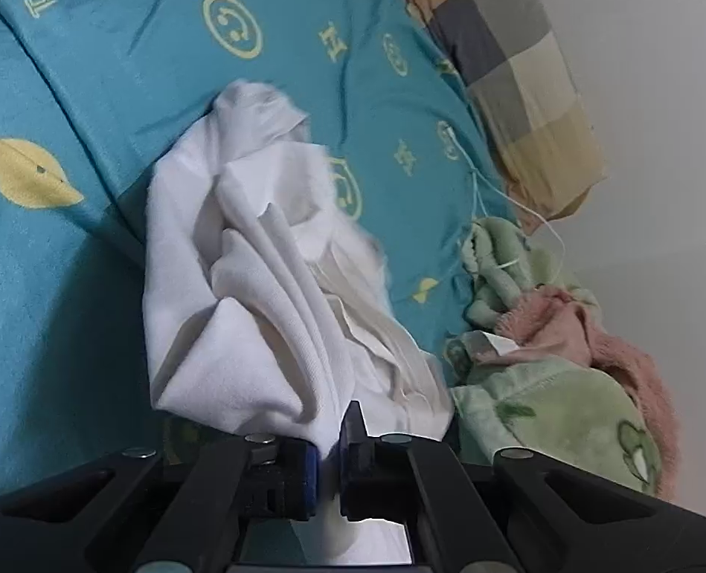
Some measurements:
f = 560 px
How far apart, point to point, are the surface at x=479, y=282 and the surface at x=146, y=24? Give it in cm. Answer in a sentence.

The surface at x=479, y=282 and the surface at x=146, y=24 sit about 72.8 centimeters from each other.

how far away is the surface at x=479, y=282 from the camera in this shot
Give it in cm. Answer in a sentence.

The range from the camera to the surface at x=479, y=282 is 97.4 centimeters.

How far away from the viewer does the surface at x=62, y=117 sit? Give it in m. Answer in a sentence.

The surface at x=62, y=117 is at a depth of 0.310 meters.

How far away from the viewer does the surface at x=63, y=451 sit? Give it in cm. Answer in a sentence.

From where the picture was taken, the surface at x=63, y=451 is about 25.8 centimeters away.

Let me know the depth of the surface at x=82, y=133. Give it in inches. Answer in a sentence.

The z-distance from the camera to the surface at x=82, y=133 is 12.4 inches.

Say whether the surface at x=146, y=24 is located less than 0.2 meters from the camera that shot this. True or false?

False

